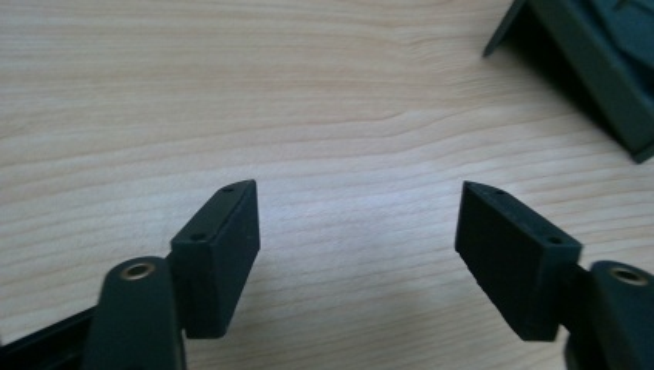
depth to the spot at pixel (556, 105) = 0.174 m
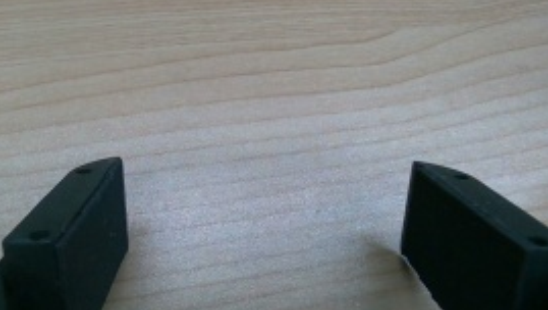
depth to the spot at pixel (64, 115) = 0.120 m
